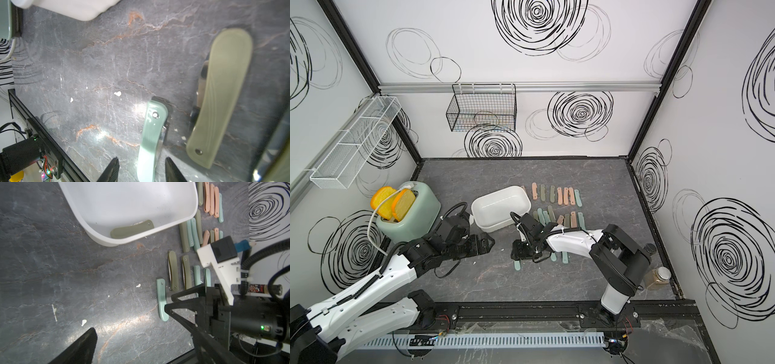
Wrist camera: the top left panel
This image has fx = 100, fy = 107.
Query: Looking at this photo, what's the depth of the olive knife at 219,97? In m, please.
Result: I'd estimate 0.074 m.
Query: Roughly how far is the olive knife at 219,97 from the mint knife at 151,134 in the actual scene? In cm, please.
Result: Estimated: 6.9 cm.
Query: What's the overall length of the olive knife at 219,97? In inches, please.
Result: Best guess, 4.1 in.
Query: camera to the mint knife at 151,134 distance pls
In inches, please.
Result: The mint knife at 151,134 sits about 4.3 in away.
